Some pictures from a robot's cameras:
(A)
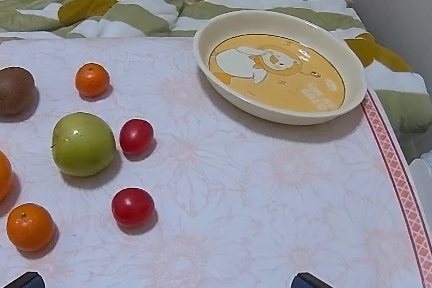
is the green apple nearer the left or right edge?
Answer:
Left
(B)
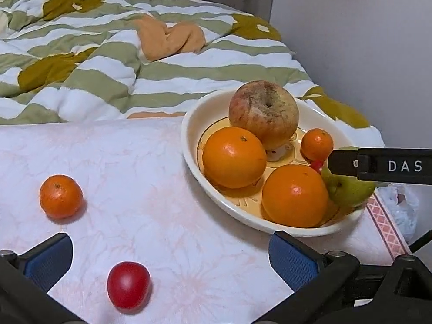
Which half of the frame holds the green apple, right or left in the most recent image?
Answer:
Right
